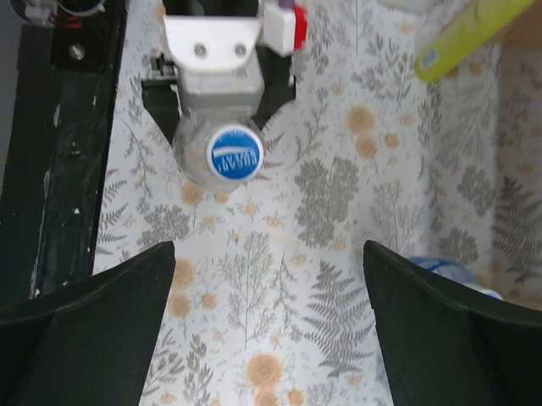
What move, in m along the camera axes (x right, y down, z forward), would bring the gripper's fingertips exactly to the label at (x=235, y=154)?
(-0.016, -0.045, 0.015)
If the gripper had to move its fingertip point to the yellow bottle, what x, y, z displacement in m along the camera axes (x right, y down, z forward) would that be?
(0.228, -0.219, 0.197)
